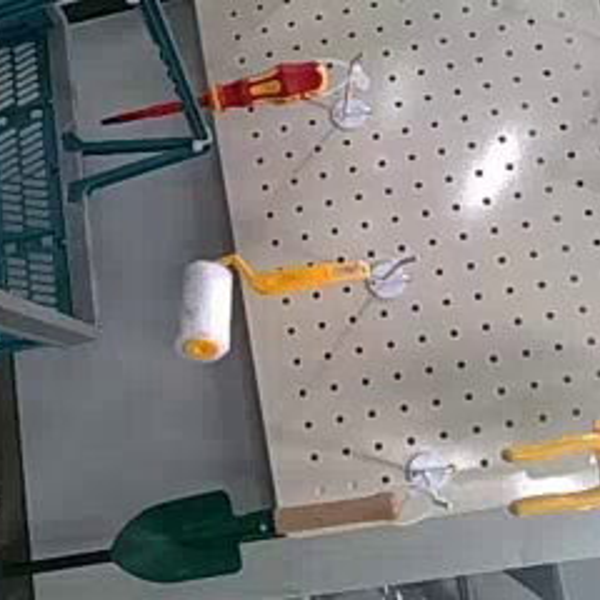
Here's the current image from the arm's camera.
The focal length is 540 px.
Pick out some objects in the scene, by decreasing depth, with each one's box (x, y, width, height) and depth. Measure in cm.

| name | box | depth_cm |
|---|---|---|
| metal pegboard hook | [330, 52, 42, 78] | 53.5 |
| metal pegboard hook | [368, 255, 50, 45] | 50.1 |
| metal pegboard hook | [405, 450, 53, 60] | 47.0 |
| red screwdriver | [102, 62, 228, 63] | 45.4 |
| white paint roller | [178, 260, 57, 102] | 43.8 |

